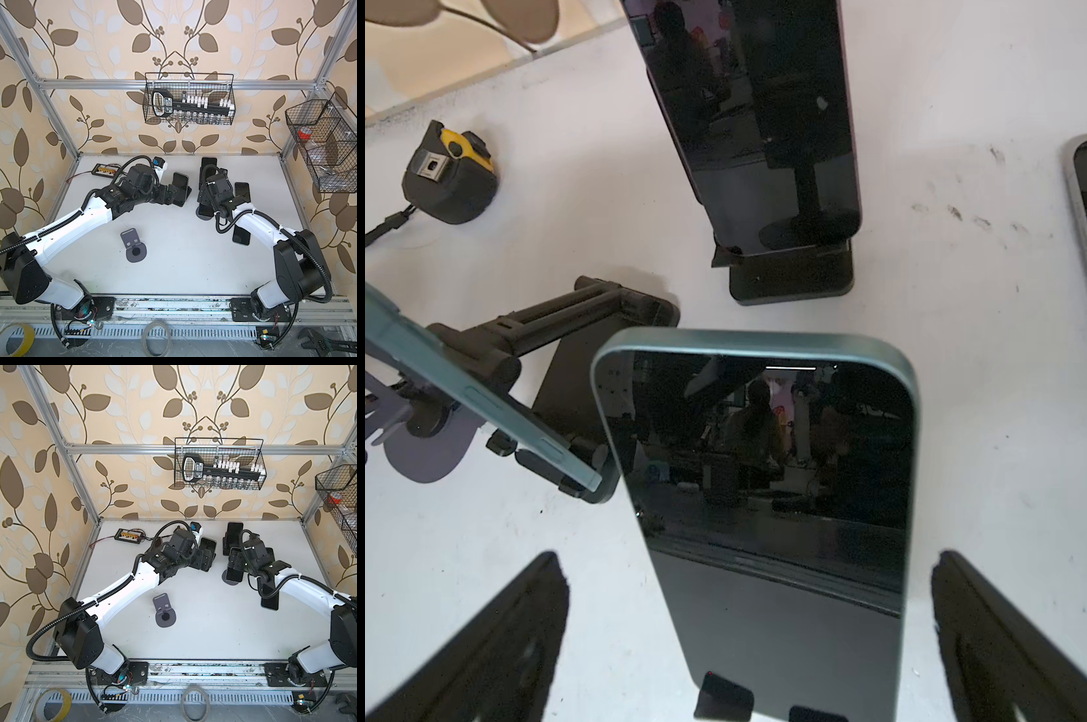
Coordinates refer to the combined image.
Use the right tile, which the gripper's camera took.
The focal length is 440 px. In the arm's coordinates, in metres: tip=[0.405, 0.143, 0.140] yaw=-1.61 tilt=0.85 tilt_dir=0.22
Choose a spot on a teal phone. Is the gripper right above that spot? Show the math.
Teal phone: pixel (773, 488)
Going straight down, the gripper lands at: (764, 563)
Gap right in the picture: about 0.006 m
Gap up in the picture: about 0.016 m
Picture right, in the arm's axes = (cos(yaw), sin(yaw)) = (cos(-1.61), sin(-1.61)) = (-0.039, -0.999)
Picture up, in the arm's axes = (-sin(yaw), cos(yaw)) = (0.999, -0.039)
Move = gap right * picture right + gap up * picture up = 0.006 * (-0.039, -0.999) + 0.016 * (0.999, -0.039) = (0.016, -0.007) m
New position = tip + move = (0.405, 0.143) + (0.016, -0.007) = (0.421, 0.136) m
Distance to move = sqrt(0.016^2 + (-0.007)^2) = 0.017 m
Lined up (within 0.02 m)? 0.017 < 0.02, so yes
